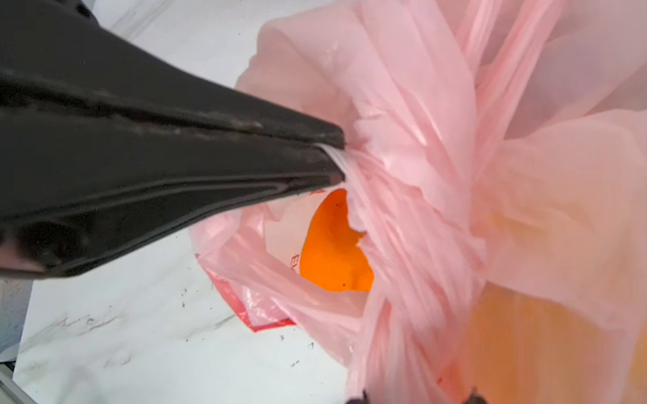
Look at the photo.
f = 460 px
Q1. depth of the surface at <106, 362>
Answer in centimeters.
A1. 52.5 centimeters, roughly.

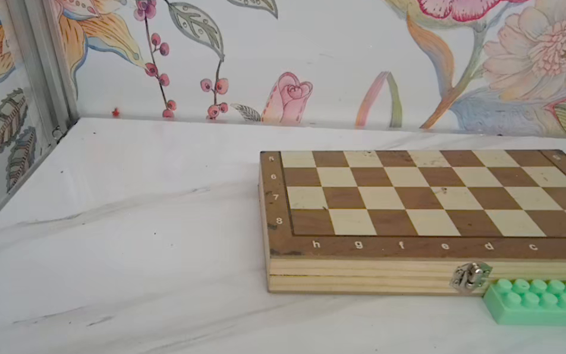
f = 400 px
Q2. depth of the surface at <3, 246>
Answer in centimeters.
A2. 26.0 centimeters, roughly.

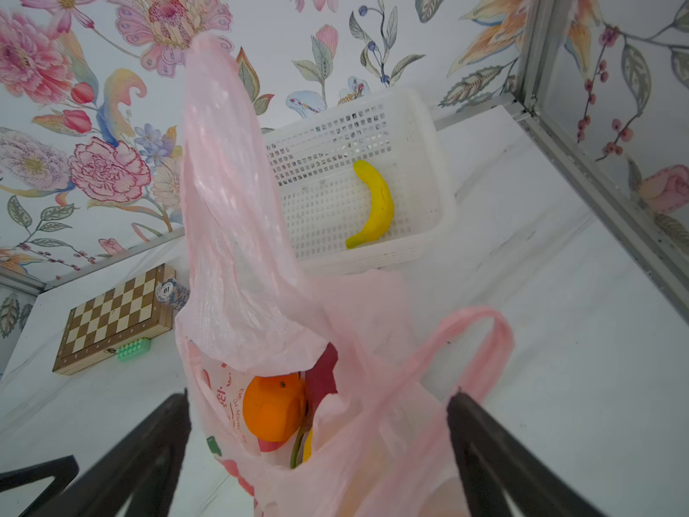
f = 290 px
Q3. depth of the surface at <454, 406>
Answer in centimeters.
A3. 9.8 centimeters, roughly.

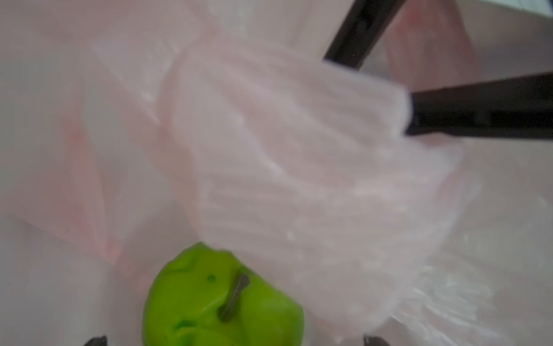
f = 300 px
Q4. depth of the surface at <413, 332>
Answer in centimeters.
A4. 17.6 centimeters, roughly.

